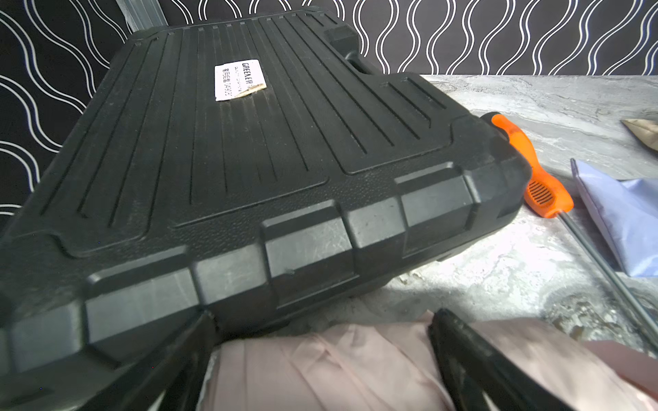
The gripper should point straight at the screwdriver at (549, 200). How far must it move in each in-plane direction? In inches, please. 6.8 right; 0.2 up
Along the approach vector, what's the offset from the TCP to the screwdriver at (549, 200)? In inches, please. Digits only. 3.7
